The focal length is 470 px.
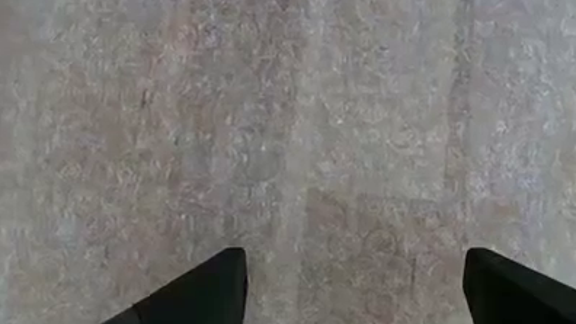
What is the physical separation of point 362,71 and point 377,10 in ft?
0.076

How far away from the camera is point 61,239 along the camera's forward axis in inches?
6.03

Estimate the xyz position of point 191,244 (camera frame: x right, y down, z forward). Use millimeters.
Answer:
(-31, 27, 154)

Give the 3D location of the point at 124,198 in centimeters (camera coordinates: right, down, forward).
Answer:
(-5.3, 1.2, 15.6)

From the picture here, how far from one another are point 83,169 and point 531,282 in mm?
135

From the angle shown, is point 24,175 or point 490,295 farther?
point 24,175

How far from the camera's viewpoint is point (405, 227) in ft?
0.513

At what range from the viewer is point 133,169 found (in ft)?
0.516

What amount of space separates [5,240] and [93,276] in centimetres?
3.0

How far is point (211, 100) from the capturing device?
0.530 feet

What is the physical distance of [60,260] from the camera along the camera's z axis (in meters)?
0.152

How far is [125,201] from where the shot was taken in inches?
6.13

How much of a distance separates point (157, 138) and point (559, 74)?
0.143 meters

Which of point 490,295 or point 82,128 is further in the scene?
point 82,128

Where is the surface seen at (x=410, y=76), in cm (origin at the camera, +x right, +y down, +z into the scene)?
(4.3, -3.0, 16.5)

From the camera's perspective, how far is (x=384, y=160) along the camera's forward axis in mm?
160

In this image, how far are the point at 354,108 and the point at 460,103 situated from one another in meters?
0.038

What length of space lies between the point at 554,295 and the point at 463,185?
0.086 m

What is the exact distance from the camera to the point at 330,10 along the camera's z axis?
0.549ft

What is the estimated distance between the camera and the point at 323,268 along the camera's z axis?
0.154 metres

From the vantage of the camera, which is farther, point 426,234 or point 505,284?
point 426,234
